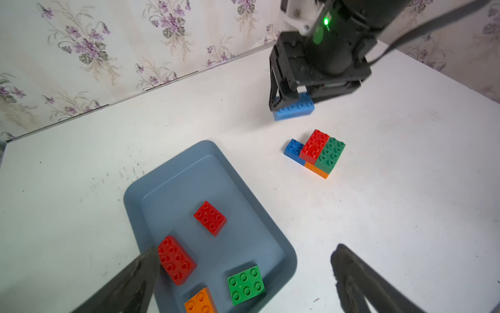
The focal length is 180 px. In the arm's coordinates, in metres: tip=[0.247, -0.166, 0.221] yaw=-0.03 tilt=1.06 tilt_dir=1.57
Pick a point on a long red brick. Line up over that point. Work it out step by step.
Long red brick: pixel (176, 260)
Spot straight below the gripper: (254, 269)
Gap right in the picture ≈ -0.119 m
Gap up in the picture ≈ 0.011 m
Picture right, in the arm's axes = (cos(yaw), sin(yaw)) = (cos(-0.03), sin(-0.03)) = (1.000, -0.030)
Picture up, in the arm's axes = (-sin(yaw), cos(yaw)) = (0.030, 1.000)
Move = gap right × picture right + gap up × picture up = -0.119 × (1.000, -0.030) + 0.011 × (0.030, 1.000) = (-0.119, 0.015) m
Target = tip + move = (0.247, -0.166) + (-0.119, 0.015) = (0.128, -0.151) m
Distance to move = √((-0.119)² + 0.015²) = 0.120 m
Lined up before moving (within 0.02 m)? 0.120 ≥ 0.02, so no
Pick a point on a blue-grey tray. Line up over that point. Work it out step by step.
Blue-grey tray: pixel (189, 184)
Spot straight below the gripper: (254, 269)
Gap right in the picture ≈ -0.129 m
Gap up in the picture ≈ 0.140 m
Picture right, in the arm's axes = (cos(yaw), sin(yaw)) = (cos(-0.03), sin(-0.03)) = (1.000, -0.030)
Picture up, in the arm's axes = (-sin(yaw), cos(yaw)) = (0.030, 1.000)
Move = gap right × picture right + gap up × picture up = -0.129 × (1.000, -0.030) + 0.140 × (0.030, 1.000) = (-0.125, 0.144) m
Target = tip + move = (0.247, -0.166) + (-0.125, 0.144) = (0.122, -0.022) m
Distance to move = √((-0.125)² + 0.144²) = 0.191 m
Lined up before moving (within 0.02 m)? 0.191 ≥ 0.02, so no
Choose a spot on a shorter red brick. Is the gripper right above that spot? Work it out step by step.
Shorter red brick: pixel (210, 218)
Spot straight below the gripper: (254, 269)
Gap right in the picture ≈ -0.073 m
Gap up in the picture ≈ 0.070 m
Picture right, in the arm's axes = (cos(yaw), sin(yaw)) = (cos(-0.03), sin(-0.03)) = (1.000, -0.030)
Picture up, in the arm's axes = (-sin(yaw), cos(yaw)) = (0.030, 1.000)
Move = gap right × picture right + gap up × picture up = -0.073 × (1.000, -0.030) + 0.070 × (0.030, 1.000) = (-0.071, 0.072) m
Target = tip + move = (0.247, -0.166) + (-0.071, 0.072) = (0.176, -0.094) m
Distance to move = √((-0.071)² + 0.072²) = 0.101 m
Lined up (within 0.02 m)? 0.101 ≥ 0.02, so no
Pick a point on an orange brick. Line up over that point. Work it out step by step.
Orange brick: pixel (201, 300)
Spot straight below the gripper: (254, 269)
Gap right in the picture ≈ -0.075 m
Gap up in the picture ≈ -0.034 m
Picture right, in the arm's axes = (cos(yaw), sin(yaw)) = (cos(-0.03), sin(-0.03)) = (1.000, -0.030)
Picture up, in the arm's axes = (-sin(yaw), cos(yaw)) = (0.030, 1.000)
Move = gap right × picture right + gap up × picture up = -0.075 × (1.000, -0.030) + (-0.034) × (0.030, 1.000) = (-0.076, -0.032) m
Target = tip + move = (0.247, -0.166) + (-0.076, -0.032) = (0.171, -0.198) m
Distance to move = √((-0.076)² + (-0.032)²) = 0.082 m
Lined up before moving (within 0.02 m)? 0.082 ≥ 0.02, so no
